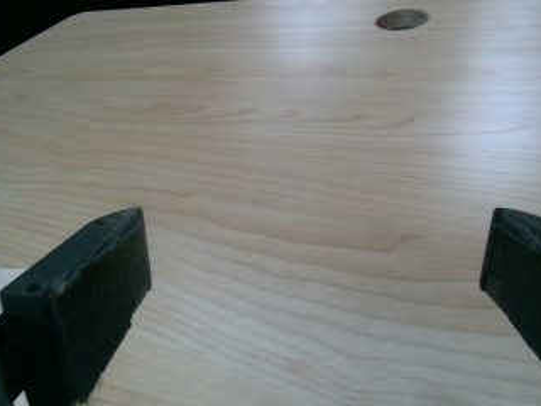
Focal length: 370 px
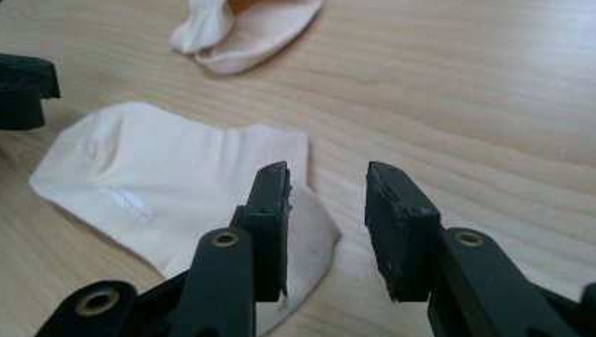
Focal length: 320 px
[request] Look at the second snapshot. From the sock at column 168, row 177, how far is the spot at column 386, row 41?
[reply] Straight line: 144 mm.
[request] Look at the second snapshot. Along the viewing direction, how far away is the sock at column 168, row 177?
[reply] Looks like 172 mm.
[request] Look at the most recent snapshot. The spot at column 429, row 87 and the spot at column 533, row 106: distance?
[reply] Approximately 46 mm.
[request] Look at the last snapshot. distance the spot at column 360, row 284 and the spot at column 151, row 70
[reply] Approximately 205 mm.
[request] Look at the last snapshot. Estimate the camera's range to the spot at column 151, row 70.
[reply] Looks like 231 mm.
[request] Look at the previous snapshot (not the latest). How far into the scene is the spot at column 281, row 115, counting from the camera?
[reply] 276 mm from the camera.
